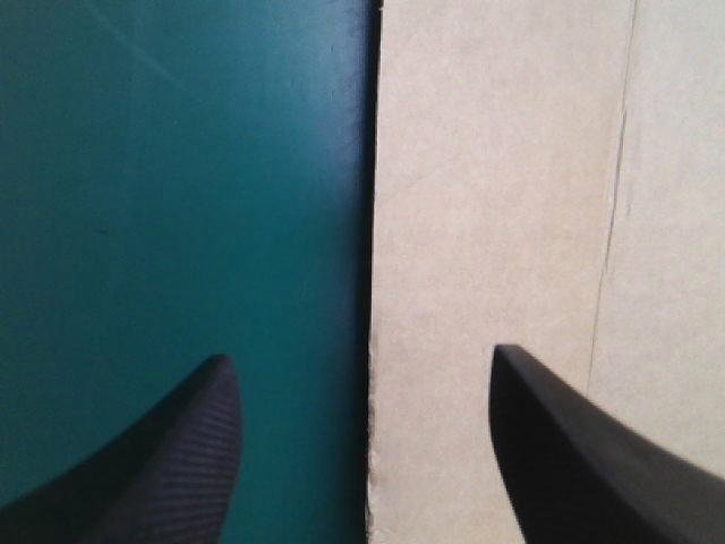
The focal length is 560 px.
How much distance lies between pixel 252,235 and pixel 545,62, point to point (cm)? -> Taking depth into account, pixel 252,235 and pixel 545,62 are 13.1 centimeters apart.
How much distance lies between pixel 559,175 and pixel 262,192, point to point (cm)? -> Taking depth into account, pixel 559,175 and pixel 262,192 are 11.8 centimeters apart.
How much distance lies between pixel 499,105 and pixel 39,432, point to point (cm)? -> Taking depth into account, pixel 499,105 and pixel 39,432 are 22.4 centimeters apart.
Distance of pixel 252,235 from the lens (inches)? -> Pixel 252,235 sits 8.6 inches from the camera.
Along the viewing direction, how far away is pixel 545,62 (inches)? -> The depth of pixel 545,62 is 8.5 inches.
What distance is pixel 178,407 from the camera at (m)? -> The camera sees pixel 178,407 at a depth of 0.093 meters.
